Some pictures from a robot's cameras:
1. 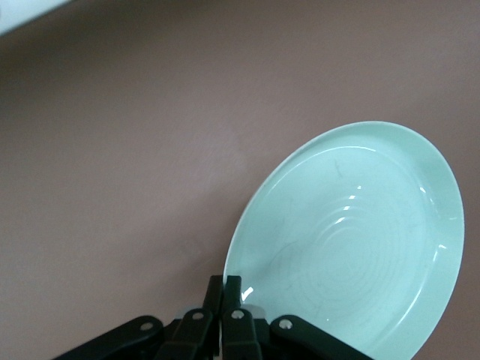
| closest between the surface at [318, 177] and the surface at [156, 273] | surface at [318, 177] |
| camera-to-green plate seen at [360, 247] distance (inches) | 7.1 |
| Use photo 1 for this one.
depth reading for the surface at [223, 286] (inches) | 5.8 |
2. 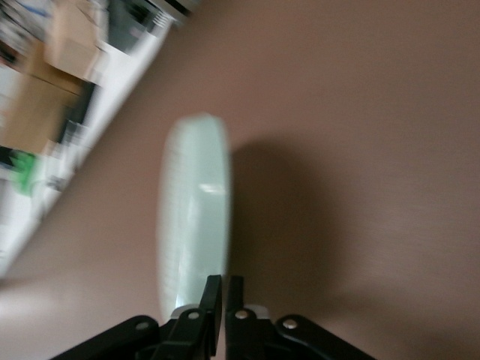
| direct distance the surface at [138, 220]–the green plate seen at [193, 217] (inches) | 10.0 |
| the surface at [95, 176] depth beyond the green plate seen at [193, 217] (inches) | 15.1 |
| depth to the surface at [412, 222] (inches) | 6.9 |
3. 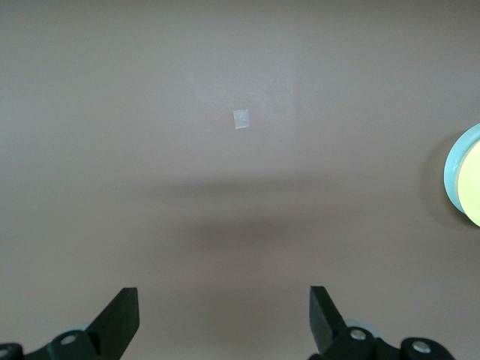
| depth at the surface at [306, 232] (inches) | 20.8 |
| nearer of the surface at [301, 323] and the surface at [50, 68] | surface at [50, 68] |
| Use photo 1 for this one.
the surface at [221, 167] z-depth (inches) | 11.4 |
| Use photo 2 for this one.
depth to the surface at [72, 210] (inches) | 24.4 |
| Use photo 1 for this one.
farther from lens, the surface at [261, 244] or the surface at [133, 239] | surface at [133, 239] |
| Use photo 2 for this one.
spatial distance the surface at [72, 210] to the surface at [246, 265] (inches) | 20.4 |
